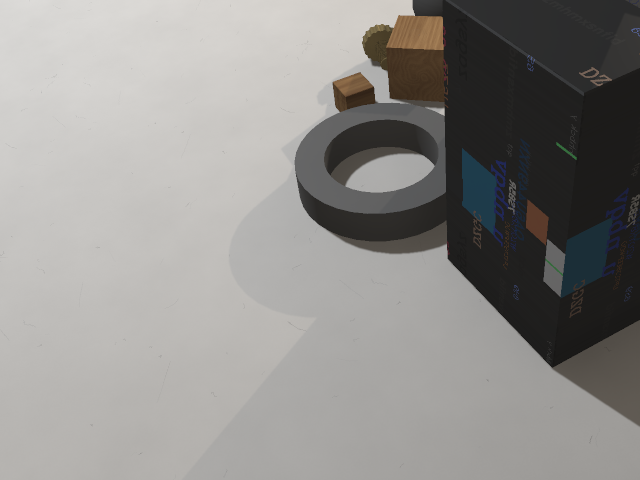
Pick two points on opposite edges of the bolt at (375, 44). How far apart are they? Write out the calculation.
Actual size ≈ 2.9 cm
Endpoints: (374, 60), (378, 25)
Apparent size = √((378 − 374)² + (60 − 25)²) = 35 px
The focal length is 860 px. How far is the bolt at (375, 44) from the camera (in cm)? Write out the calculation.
Depth = focal length × actual size ÷ apparent size = 860 × 2.9 ÷ 35 = 71.3 cm
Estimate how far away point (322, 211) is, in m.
0.550
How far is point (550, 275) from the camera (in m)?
0.421
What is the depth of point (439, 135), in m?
0.577
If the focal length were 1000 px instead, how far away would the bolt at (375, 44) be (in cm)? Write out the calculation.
Depth = focal length × actual size ÷ apparent size = 1000 × 2.9 ÷ 35 = 82.9 cm
